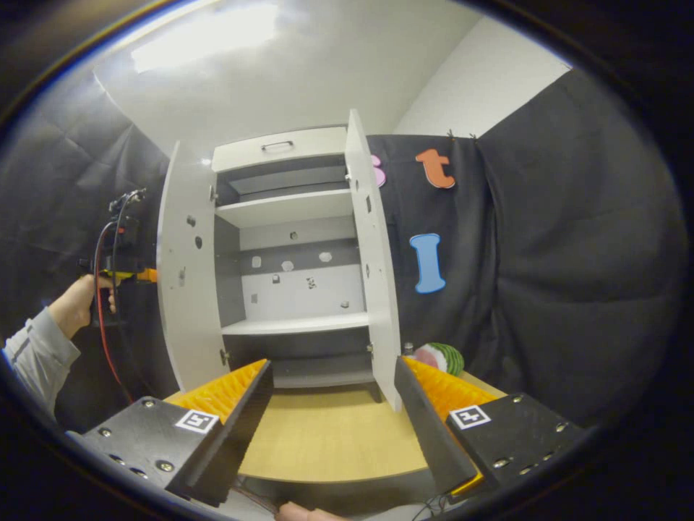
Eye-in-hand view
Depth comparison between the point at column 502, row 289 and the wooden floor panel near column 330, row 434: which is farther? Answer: I'd go with the point at column 502, row 289.
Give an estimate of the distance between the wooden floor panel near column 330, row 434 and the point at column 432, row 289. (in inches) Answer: Approximately 32.9 inches.
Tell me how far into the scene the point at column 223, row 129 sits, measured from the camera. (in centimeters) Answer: Around 187.6 centimeters.
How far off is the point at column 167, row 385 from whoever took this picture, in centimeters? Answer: 70.9 centimeters from the camera.
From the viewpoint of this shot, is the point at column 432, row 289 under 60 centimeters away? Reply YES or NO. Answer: NO
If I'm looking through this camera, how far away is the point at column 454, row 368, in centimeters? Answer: Estimated at 70.9 centimeters.
